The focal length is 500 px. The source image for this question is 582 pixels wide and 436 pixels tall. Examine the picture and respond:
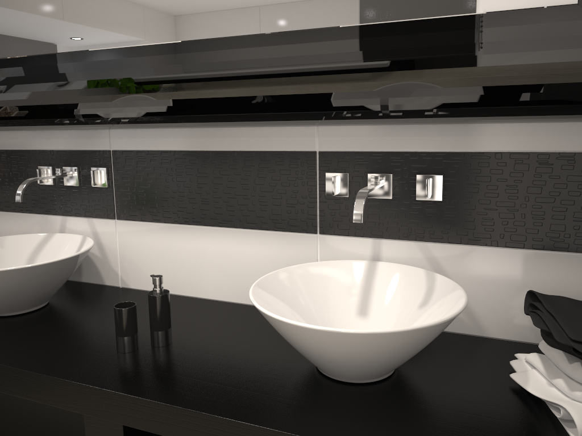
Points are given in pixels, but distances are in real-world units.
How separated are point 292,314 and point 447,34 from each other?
0.83 meters

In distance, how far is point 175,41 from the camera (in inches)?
58.6

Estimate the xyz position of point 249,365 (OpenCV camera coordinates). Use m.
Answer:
(-0.11, 0.45, 1.36)

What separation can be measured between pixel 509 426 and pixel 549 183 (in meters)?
0.67

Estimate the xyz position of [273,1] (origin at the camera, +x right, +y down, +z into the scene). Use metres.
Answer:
(-0.05, -0.54, 1.35)

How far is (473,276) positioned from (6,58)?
1.72 metres

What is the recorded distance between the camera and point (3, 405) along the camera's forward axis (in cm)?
216

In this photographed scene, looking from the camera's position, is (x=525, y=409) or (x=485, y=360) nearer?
(x=525, y=409)

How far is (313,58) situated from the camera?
1.34 metres

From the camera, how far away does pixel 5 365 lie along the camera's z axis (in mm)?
1386

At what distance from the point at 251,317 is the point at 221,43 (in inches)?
34.9

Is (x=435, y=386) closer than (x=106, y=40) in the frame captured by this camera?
Yes

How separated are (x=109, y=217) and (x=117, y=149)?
0.28m

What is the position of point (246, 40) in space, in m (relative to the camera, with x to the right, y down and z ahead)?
(-0.12, -0.45, 1.40)

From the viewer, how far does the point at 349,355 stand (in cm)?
113

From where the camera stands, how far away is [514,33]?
1.15 metres

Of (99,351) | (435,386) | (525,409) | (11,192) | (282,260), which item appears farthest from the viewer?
(11,192)

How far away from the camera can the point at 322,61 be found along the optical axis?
134 cm

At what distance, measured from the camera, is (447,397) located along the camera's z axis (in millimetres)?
1192

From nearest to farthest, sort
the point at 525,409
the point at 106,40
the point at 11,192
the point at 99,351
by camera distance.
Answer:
the point at 525,409 < the point at 99,351 < the point at 106,40 < the point at 11,192

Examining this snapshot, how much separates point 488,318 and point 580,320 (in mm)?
359

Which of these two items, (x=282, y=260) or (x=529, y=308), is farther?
(x=282, y=260)

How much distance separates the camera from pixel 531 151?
140 centimetres
